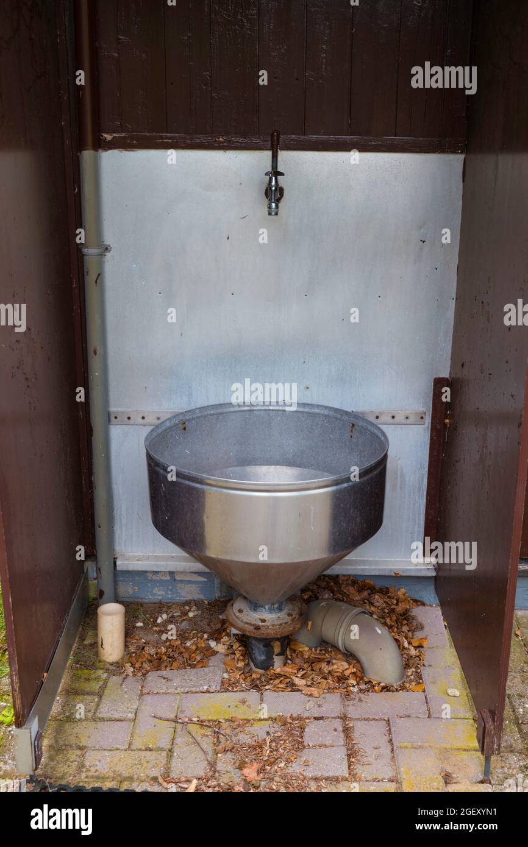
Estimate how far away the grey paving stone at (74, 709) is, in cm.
337.5
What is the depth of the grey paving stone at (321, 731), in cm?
322.1
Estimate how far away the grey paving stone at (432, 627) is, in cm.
394.7
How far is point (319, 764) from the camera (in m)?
3.059
